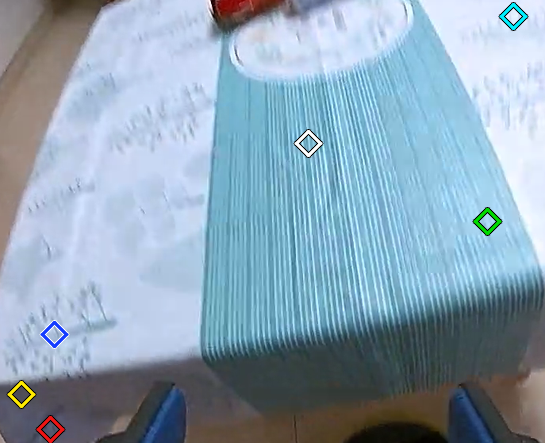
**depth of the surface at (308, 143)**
39.1 cm

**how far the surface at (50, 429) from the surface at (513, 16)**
61.9 cm

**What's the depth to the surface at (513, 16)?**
41.5 cm

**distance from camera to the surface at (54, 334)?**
36.2 cm

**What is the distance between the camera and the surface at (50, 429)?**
41.3 cm

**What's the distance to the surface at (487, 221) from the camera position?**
29.7 cm

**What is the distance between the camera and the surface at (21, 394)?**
35.7 cm

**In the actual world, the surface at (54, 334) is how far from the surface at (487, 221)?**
34.0 cm

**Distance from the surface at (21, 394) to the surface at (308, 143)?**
32.3 cm

